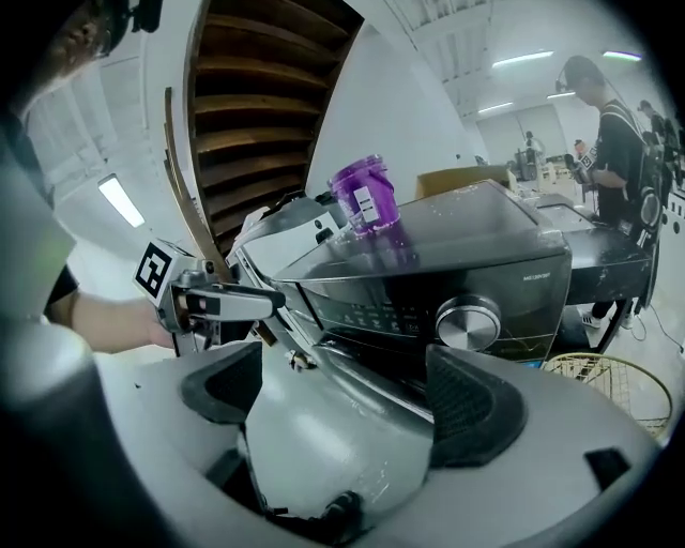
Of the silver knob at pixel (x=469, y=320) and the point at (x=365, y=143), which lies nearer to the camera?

the silver knob at pixel (x=469, y=320)

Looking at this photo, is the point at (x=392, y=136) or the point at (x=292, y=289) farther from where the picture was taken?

the point at (x=392, y=136)

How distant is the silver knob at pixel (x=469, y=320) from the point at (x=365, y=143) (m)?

1.7m

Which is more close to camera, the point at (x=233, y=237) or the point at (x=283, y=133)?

the point at (x=283, y=133)

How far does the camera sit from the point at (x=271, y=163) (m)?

1.3m

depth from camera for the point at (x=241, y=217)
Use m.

1.5m

